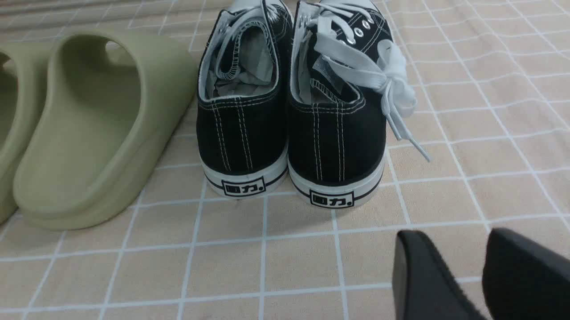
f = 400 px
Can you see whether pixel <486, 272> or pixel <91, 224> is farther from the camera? pixel <91, 224>
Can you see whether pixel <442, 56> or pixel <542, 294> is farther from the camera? pixel <442, 56>
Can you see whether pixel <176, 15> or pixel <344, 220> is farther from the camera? pixel <176, 15>
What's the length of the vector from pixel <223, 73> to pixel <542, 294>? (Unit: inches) 9.8 inches
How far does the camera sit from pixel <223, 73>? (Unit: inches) 11.6 inches
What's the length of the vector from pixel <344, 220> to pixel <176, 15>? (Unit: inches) 16.7 inches
